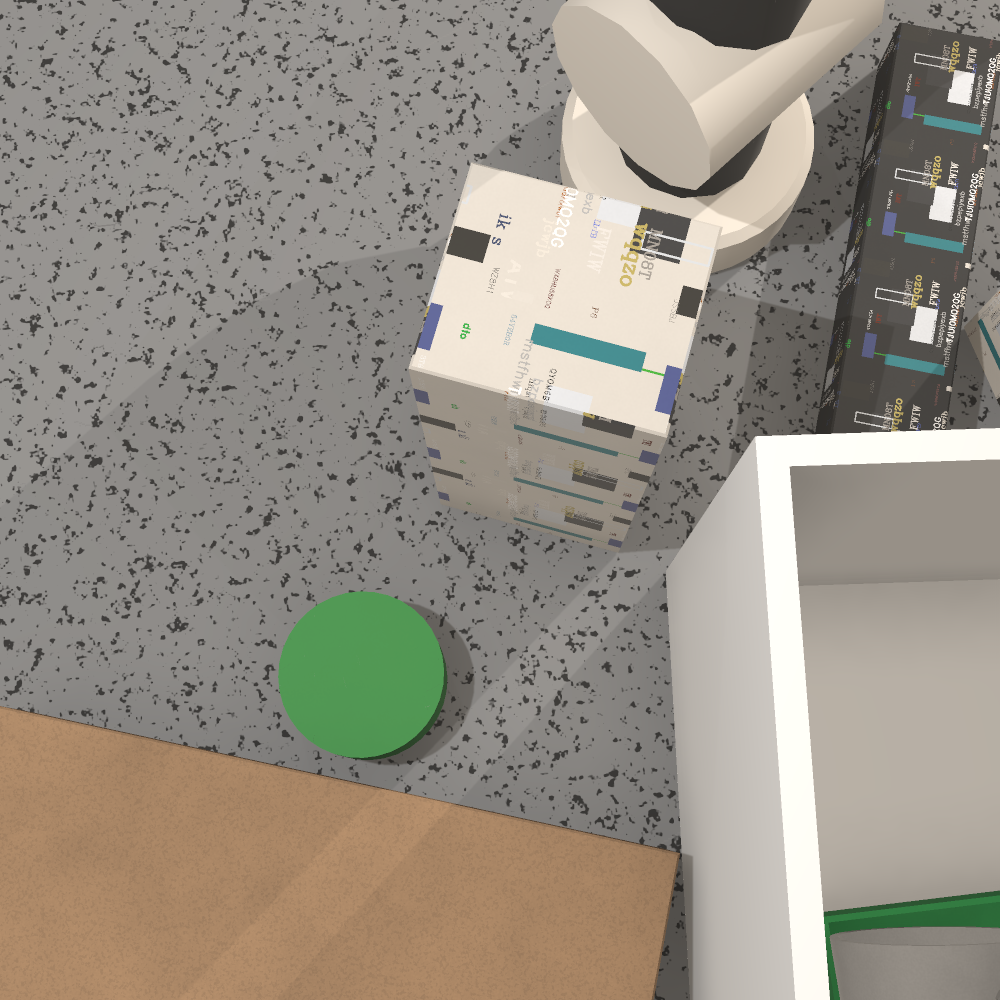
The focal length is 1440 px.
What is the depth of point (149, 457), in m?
0.597
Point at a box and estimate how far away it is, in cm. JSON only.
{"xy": [556, 352], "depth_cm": 40.7}
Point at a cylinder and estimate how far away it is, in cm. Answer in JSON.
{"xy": [362, 676], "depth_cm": 54.9}
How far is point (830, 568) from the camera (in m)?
0.539
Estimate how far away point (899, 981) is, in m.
0.485
